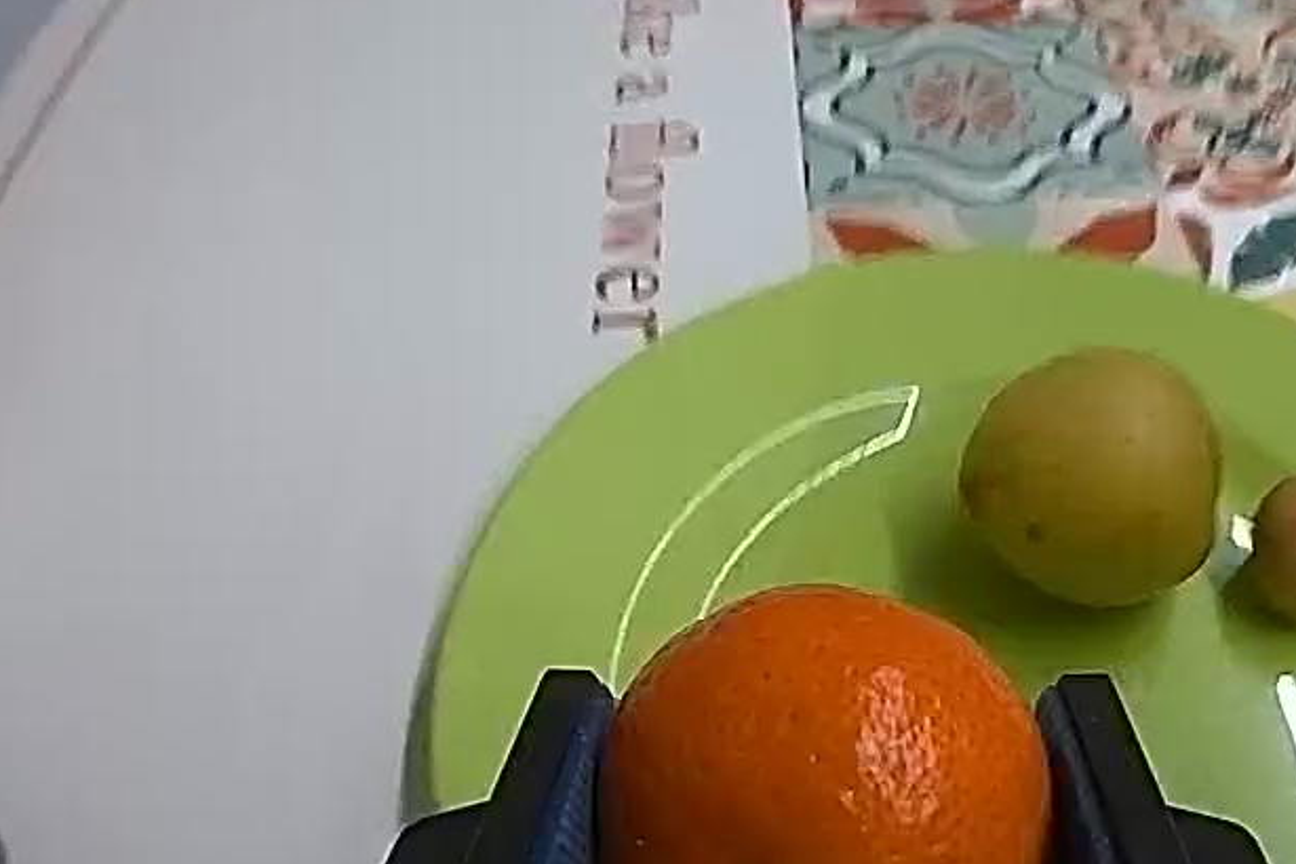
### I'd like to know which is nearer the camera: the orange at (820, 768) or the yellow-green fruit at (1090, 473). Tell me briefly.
The orange, by the look of it.

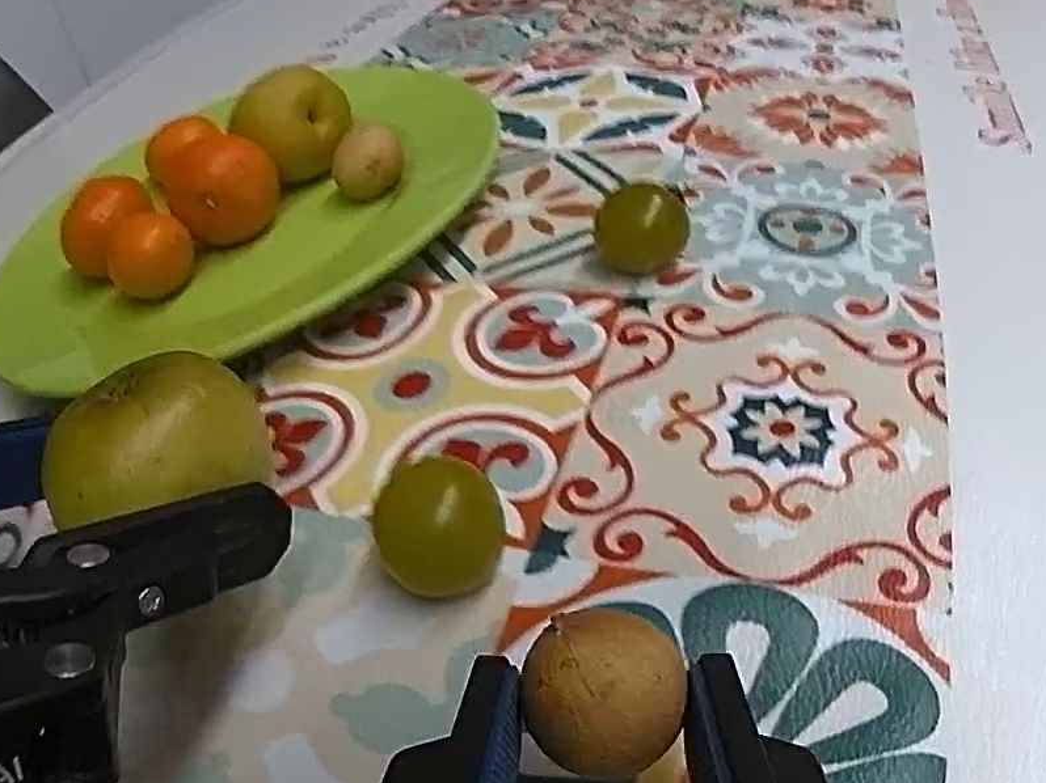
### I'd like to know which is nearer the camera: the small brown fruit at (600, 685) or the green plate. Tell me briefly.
The small brown fruit, by the look of it.

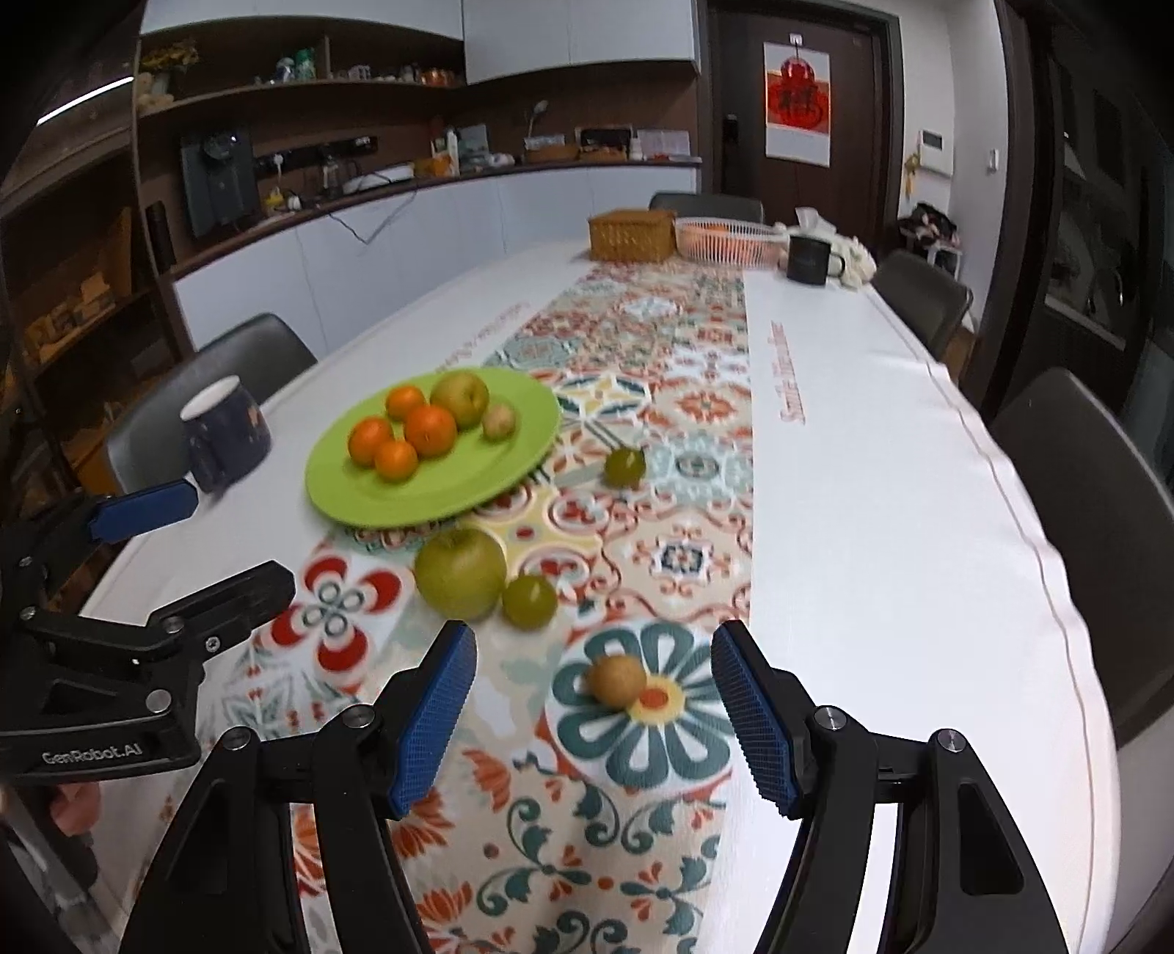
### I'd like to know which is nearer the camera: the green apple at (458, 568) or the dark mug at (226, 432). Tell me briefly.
The green apple, by the look of it.

